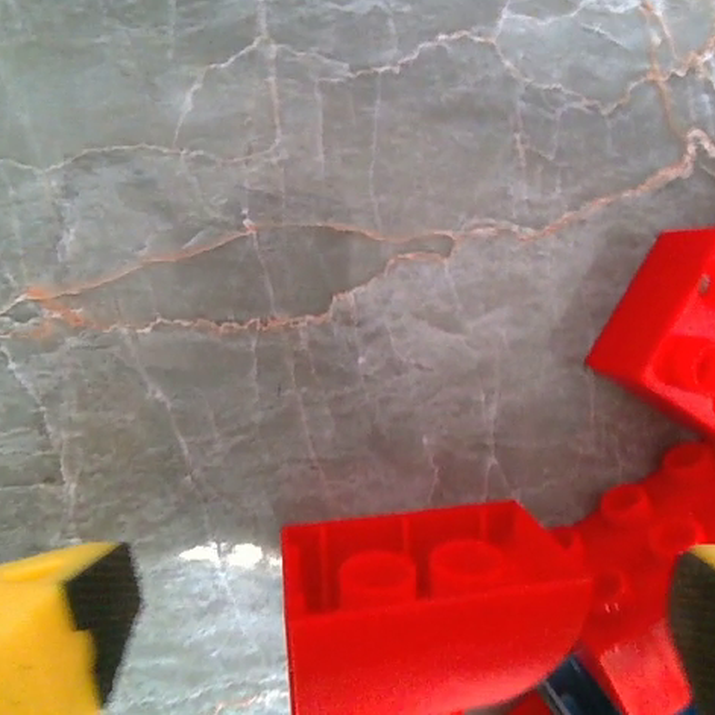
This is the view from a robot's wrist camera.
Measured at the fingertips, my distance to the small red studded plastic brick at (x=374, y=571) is 5 mm.
